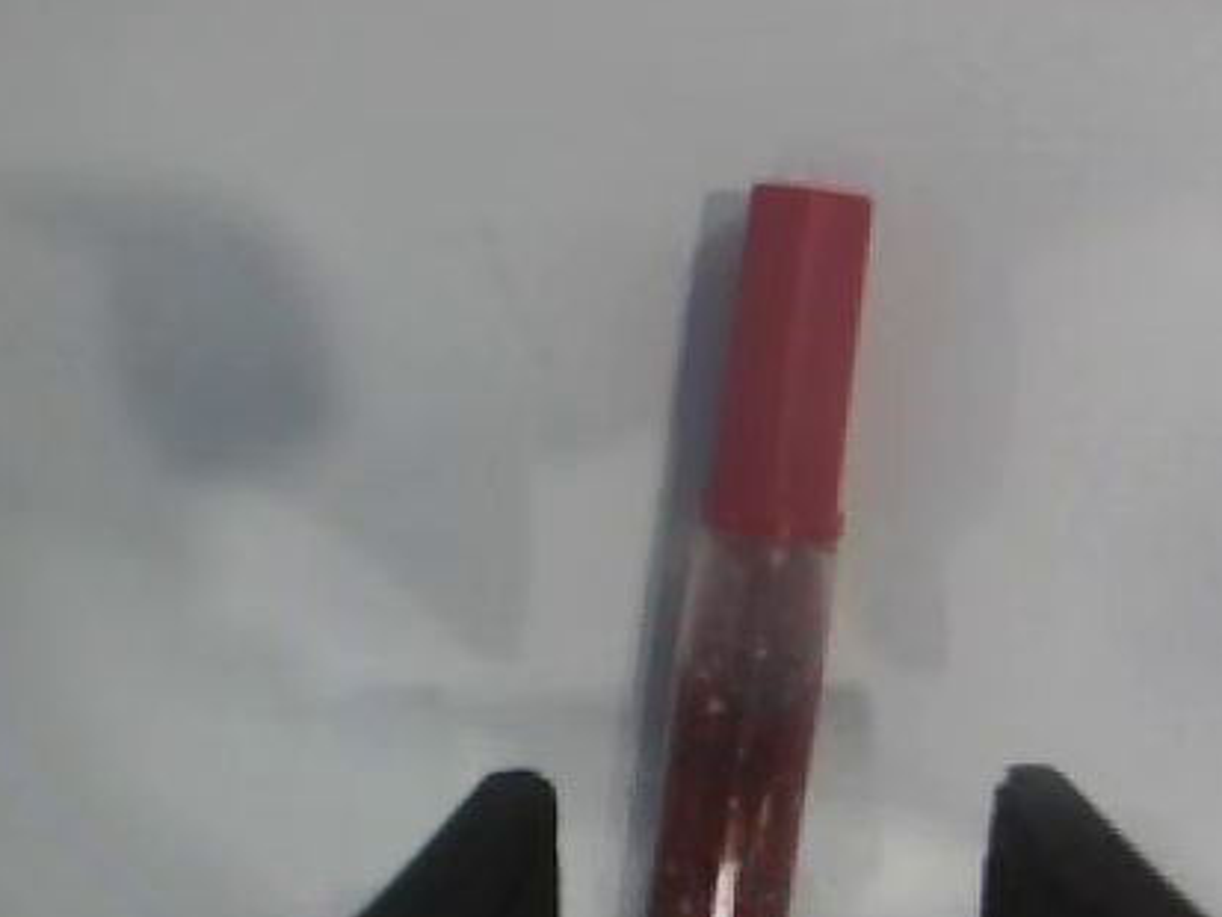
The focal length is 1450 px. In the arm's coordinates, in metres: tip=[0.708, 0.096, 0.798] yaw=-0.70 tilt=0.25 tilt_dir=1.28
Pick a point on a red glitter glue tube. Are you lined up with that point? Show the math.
Red glitter glue tube: pixel (750, 717)
Spot straight below the gripper: (789, 786)
Gap right in the picture ≈ -0.004 m
Gap up in the picture ≈ 0.006 m
Picture right, in the arm's axes = (cos(yaw), sin(yaw)) = (cos(-0.70), sin(-0.70)) = (0.765, -0.644)
Picture up, in the arm's axes = (-sin(yaw), cos(yaw)) = (0.644, 0.765)
Move = gap right · picture right + gap up · picture up = -0.004 · (0.765, -0.644) + 0.006 · (0.644, 0.765) = (0.001, 0.007) m
New position = tip + move = (0.708, 0.096) + (0.001, 0.007) = (0.709, 0.103) m
Length of the move = √(0.001² + 0.007²) = 0.007 m
Lined up (within 0.02 m)? 0.007 < 0.02, so yes
